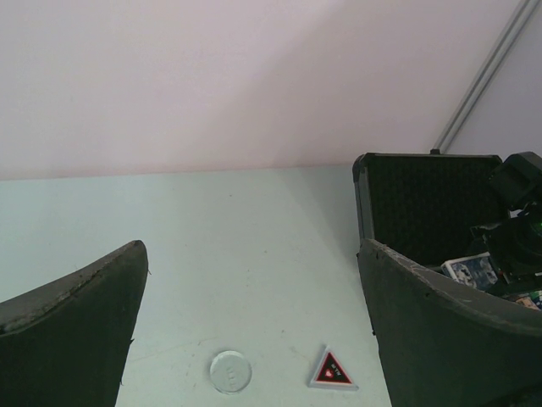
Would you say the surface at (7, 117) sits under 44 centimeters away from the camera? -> No.
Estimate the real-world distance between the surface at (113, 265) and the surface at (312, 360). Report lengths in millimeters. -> 485 millimeters.
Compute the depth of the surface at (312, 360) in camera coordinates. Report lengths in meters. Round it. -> 0.53 meters.
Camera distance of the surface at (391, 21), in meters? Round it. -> 0.73 meters.
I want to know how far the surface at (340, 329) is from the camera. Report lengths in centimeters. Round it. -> 59 centimeters.
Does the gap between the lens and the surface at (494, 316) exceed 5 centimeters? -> Yes.
